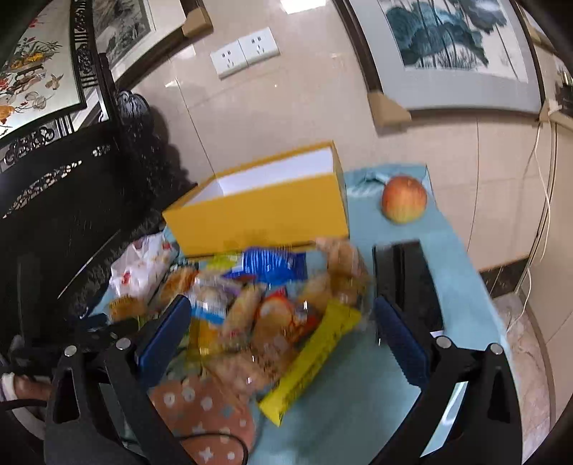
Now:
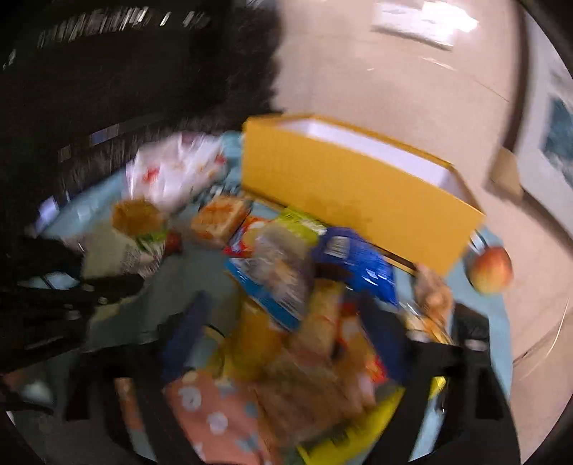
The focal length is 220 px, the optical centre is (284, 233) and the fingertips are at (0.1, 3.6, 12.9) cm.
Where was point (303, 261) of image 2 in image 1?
[227, 283]
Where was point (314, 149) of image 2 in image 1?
[214, 206]
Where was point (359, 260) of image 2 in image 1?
[256, 263]
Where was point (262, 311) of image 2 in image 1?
[203, 322]
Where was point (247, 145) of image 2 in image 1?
[172, 229]
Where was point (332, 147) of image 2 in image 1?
[224, 199]
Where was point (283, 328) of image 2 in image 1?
[216, 326]
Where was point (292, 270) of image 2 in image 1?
[215, 290]
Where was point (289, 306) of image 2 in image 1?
[215, 312]
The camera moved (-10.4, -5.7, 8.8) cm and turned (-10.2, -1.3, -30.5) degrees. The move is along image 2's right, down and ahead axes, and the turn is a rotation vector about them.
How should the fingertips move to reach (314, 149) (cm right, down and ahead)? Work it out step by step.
Same point in image 1: (214, 206)
Lens distortion: too large to triangulate
Depth by eye ≈ 23.6 cm
Right of the camera ≈ 3.4 cm
Down from the camera ≈ -9.6 cm
Offset = (right, down, depth) − fingertips = (3.4, -9.6, 23.6) − (0.1, 3.6, 12.9) = (3.3, -13.2, 10.7) cm
Is that point where the fingertips would close? no
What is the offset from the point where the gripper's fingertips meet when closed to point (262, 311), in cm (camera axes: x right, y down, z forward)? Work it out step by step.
Same point in image 1: (203, 322)
Lens distortion: large, but it has little effect on this depth
With the camera's turn undone = (203, 322) rotated by (10.2, 1.3, 30.5) degrees = (189, 232)
Disparity in y = 232 − 311 = -79 px
Pixels from centre = 232 − 233 = -1 px
Depth = (focal length × move down − pixels from centre × move ahead) / disparity = (220 × (-5.7) − (-1) × 8.8) / (-79) = (-1254 − (-8.8)) / (-79) = -1245.2 / (-79) = 15.8 cm
Right of the camera ≈ -1.6 cm
Down from the camera ≈ 5.8 cm
Offset = (right, down, depth) − fingertips = (-1.6, 5.8, 15.8) − (0.1, 3.6, 12.9) = (-1.7, 2.2, 2.9) cm
Is that point where the fingertips would close? no
